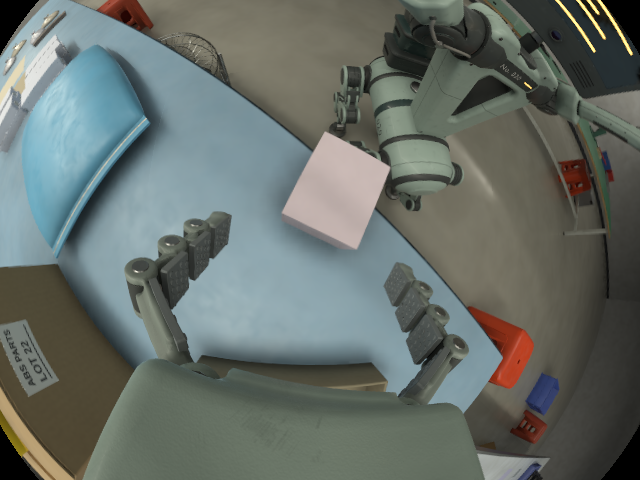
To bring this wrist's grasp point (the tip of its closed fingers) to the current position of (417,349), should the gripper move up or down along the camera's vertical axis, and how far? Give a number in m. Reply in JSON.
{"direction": "down", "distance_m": 0.048}

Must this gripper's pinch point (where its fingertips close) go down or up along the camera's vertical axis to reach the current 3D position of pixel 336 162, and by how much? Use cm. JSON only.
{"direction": "up", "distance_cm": 9.6}

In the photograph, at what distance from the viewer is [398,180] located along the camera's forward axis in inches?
24.77

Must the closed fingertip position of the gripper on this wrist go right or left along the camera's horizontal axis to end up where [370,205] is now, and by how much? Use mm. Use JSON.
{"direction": "right", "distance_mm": 62}

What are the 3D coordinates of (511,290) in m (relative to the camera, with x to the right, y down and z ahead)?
(1.581, 0.417, 1.328)

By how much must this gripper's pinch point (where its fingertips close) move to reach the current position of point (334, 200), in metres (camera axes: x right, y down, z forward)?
(0.021, -0.052, 0.089)

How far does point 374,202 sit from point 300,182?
0.086 metres

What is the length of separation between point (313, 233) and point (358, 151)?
113 millimetres

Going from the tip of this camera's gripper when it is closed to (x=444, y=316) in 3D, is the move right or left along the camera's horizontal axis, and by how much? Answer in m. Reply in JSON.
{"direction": "right", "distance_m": 0.072}

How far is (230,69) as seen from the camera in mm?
1003

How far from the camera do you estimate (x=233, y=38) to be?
1006 millimetres

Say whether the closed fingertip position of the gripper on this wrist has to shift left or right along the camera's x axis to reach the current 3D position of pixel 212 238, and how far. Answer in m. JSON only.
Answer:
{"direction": "left", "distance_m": 0.057}

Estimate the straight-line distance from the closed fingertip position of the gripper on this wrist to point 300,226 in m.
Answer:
0.119

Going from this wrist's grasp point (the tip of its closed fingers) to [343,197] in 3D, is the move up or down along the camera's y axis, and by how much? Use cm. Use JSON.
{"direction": "up", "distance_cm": 5.5}

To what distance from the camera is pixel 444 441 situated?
0.098 ft

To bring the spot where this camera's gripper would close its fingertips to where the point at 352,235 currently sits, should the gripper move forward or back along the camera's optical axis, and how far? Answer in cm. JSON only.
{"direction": "forward", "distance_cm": 9.1}

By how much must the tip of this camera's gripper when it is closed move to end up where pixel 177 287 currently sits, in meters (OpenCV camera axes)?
(-0.058, 0.012, -0.066)

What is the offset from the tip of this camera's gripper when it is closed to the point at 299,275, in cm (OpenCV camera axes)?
(-2.2, 3.8, 14.4)

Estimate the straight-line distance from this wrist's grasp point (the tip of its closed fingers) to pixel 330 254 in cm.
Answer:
15.4

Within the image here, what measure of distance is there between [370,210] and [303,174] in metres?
0.084
